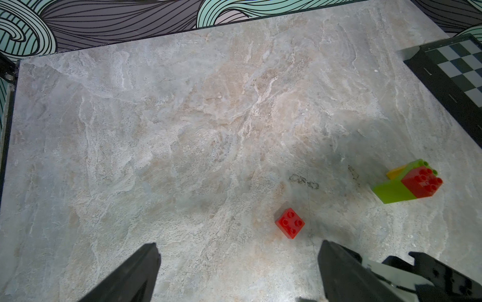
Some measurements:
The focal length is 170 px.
Along the approach direction, how far must the gripper still advance to reach the red brick? Reply in plain English.
=> That'd be 13.0 cm.
Is the gap between the fingertips and the giraffe smaller than 10 cm? Write 1 for yes and 0 for no.
=> 0
Is it a move to the right to line the TCP up with the red brick? Write 1 for yes and 0 for no.
=> 1
